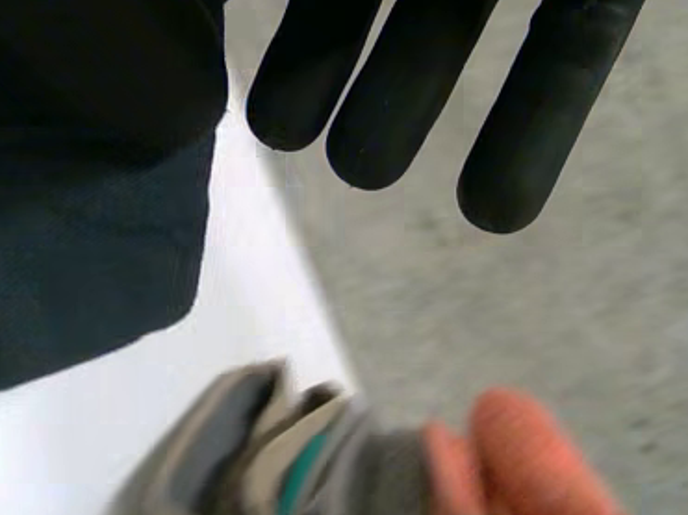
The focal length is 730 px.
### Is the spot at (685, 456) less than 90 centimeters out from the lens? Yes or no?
yes

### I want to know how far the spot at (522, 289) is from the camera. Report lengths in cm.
It's 59.8 centimeters away.

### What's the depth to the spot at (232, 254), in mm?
It's about 455 millimeters away.

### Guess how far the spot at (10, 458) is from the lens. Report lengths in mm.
Estimated at 222 millimeters.

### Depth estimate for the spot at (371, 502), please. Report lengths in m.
Looks like 0.294 meters.

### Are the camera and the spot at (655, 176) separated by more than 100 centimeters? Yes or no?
no

